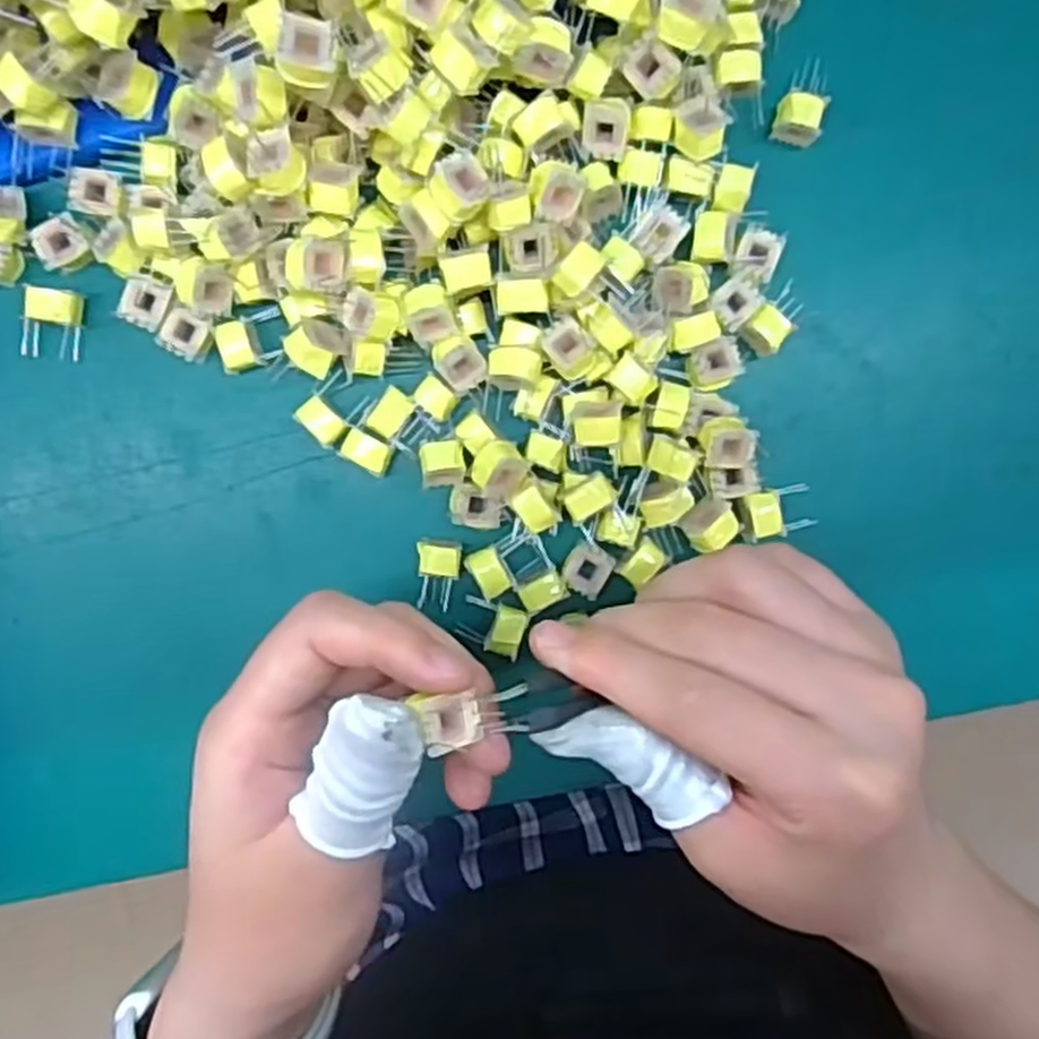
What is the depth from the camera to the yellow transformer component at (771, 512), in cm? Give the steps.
Edge pixels: (745, 537), (816, 521)
True span parallel to the image plane ≈ 2.4 cm
Span in the image = √((816 - 745)² + (537 - 521)²) = 73 px
Focal length ≈ 890 px
Depth = focal length × true span / span in the image = 890 × 2.4 / 73 = 29.3 cm
